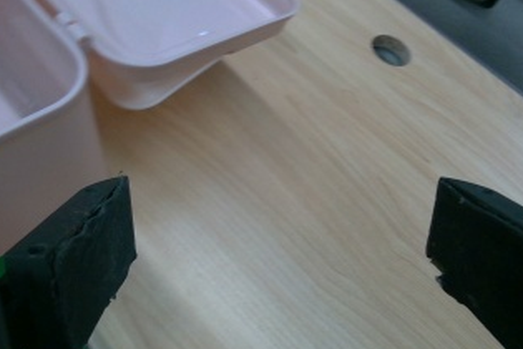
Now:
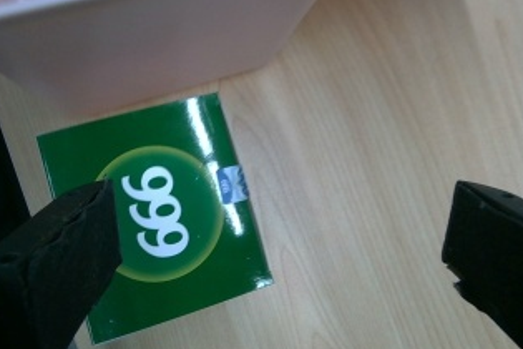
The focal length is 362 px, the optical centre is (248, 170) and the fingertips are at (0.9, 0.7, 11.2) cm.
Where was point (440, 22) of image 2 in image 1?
[243, 112]
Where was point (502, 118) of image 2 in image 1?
[324, 163]
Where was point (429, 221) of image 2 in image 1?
[303, 273]
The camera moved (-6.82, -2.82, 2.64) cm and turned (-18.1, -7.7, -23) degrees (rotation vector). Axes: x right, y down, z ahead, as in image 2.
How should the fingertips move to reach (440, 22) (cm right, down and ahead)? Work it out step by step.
Match in image 1: (243, 112)
Lens distortion: small
Without the rotation = (243, 112) rotated by (18.1, 7.7, 23) degrees = (344, -1)
Disparity in x = 344 − 440 = -96 px
Pixels from centre = 344 − 248 = 96 px
Depth = (focal length × move right − pixels from centre × move ahead) / disparity = (362 × (-6.82) − 96 × 2.64) / (-96) = (-2468.84 − 253.44) / (-96) = -2722.28 / (-96) = 28.4 cm
Right of the camera ≈ 15.3 cm
Down from the camera ≈ -11.7 cm
Offset = (right, down, depth) − fingertips = (15.3, -11.7, 28.4) − (0.9, 0.7, 11.2) = (14.4, -12.4, 17.2) cm
Between the fingers? no
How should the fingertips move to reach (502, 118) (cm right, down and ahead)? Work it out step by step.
Match in image 1: (324, 163)
Lens distortion: small
Without the rotation = (324, 163) rotated by (18.1, 7.7, 23) degrees = (401, 89)
Disparity in x = 401 − 502 = -101 px
Pixels from centre = 401 − 248 = 153 px
Depth = (focal length × move right − pixels from centre × move ahead) / disparity = (362 × (-6.82) − 153 × 2.64) / (-101) = (-2468.84 − 403.92) / (-101) = -2872.76 / (-101) = 28.4 cm
Right of the camera ≈ 20.1 cm
Down from the camera ≈ -4.1 cm
Offset = (right, down, depth) − fingertips = (20.1, -4.1, 28.4) − (0.9, 0.7, 11.2) = (19.2, -4.8, 17.2) cm
Between the fingers? no
